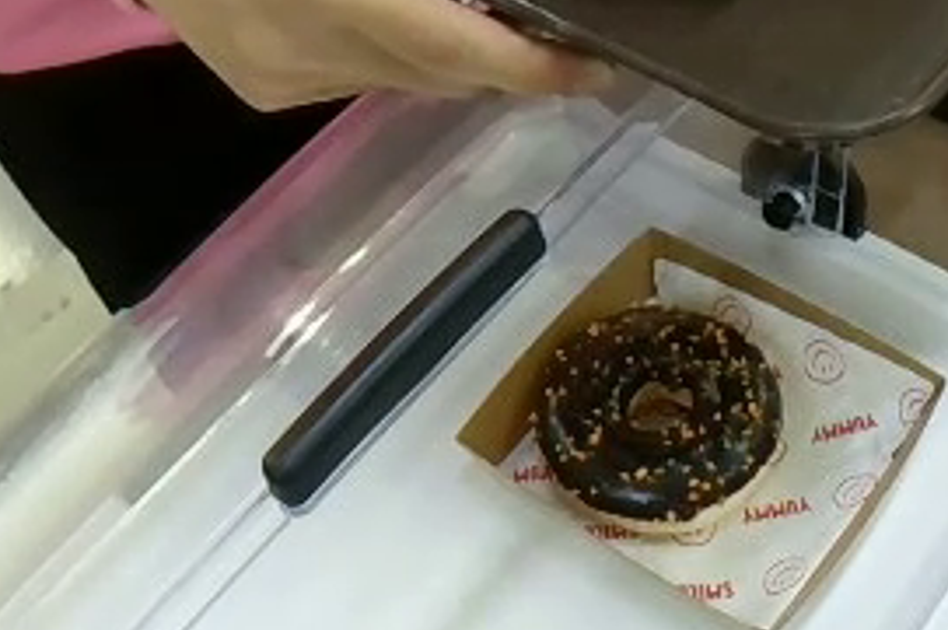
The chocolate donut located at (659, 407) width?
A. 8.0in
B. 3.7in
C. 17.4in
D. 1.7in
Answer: B
